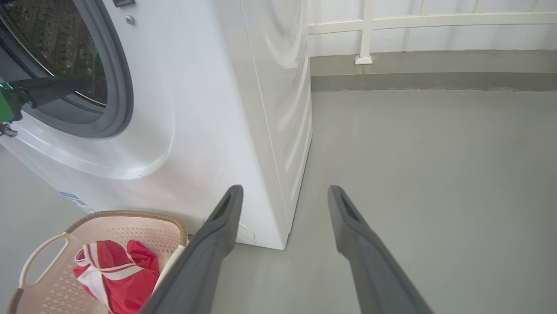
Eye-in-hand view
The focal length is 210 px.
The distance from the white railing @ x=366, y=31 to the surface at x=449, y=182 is 62.6 centimetres.
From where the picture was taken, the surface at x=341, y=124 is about 72.1 centimetres away.
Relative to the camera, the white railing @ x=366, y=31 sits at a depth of 80.3 centimetres.
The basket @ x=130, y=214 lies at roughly 41.6 centimetres from the camera.
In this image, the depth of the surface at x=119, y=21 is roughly 19.1 centimetres.
